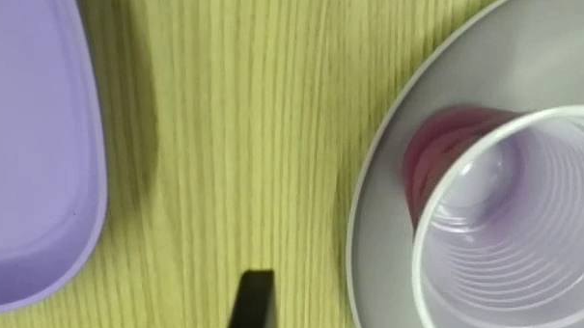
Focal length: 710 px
The image puts the surface at (358,90) at a depth of 12.5 in.
A straight line from the surface at (95,132) to the surface at (48,67) would be 1.4 in long.
The distance between the lens and the surface at (292,304) is 13.4 in.
Measured in 3D, the distance from the surface at (307,154) to the surface at (218,140) is 1.6 in.
